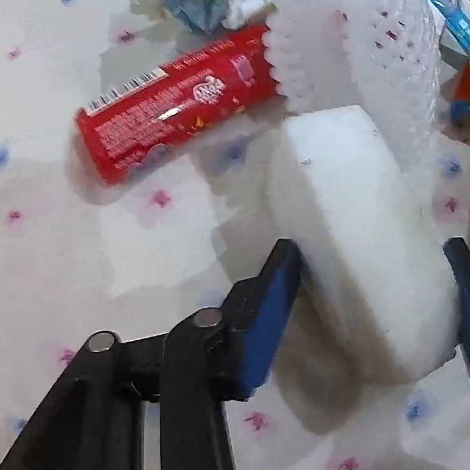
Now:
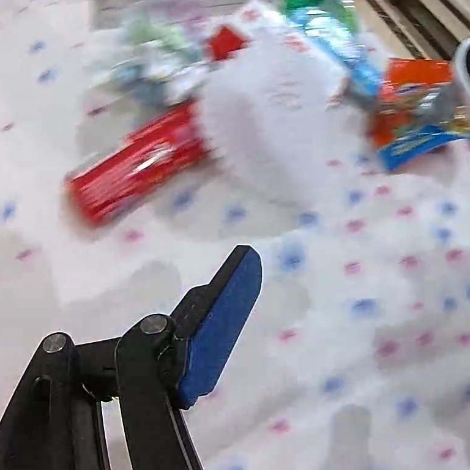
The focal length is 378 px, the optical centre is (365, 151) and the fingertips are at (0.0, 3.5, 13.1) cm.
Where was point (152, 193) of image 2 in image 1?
[189, 144]
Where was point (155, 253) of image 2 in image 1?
[187, 225]
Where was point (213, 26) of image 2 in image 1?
out of view
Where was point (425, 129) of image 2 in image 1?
out of view
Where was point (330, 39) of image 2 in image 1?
out of view
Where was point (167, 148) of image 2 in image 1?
[216, 85]
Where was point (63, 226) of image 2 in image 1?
[67, 181]
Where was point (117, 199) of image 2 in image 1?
[142, 148]
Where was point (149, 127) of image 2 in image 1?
[194, 56]
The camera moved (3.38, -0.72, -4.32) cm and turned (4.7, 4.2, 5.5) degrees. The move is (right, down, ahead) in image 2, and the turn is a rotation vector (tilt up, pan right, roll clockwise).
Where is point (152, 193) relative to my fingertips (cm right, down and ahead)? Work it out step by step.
Same point in image 1: (189, 144)
Lens distortion: too large to triangulate
Estimated depth ≈ 17.6 cm
Right of the camera ≈ -11.2 cm
Down from the camera ≈ 2.2 cm
Offset = (right, down, depth) - fingertips = (-11.2, 2.2, 17.6) - (0.0, 3.5, 13.1) = (-11.2, -1.3, 4.5) cm
Between the fingers? no
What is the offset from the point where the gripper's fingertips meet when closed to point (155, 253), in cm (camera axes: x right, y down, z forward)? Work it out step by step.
Same point in image 1: (187, 225)
Lens distortion: too large to triangulate
Estimated depth ≈ 15.7 cm
Right of the camera ≈ -10.1 cm
Down from the camera ≈ 4.9 cm
Offset = (right, down, depth) - fingertips = (-10.1, 4.9, 15.7) - (0.0, 3.5, 13.1) = (-10.1, 1.4, 2.6) cm
Between the fingers? no
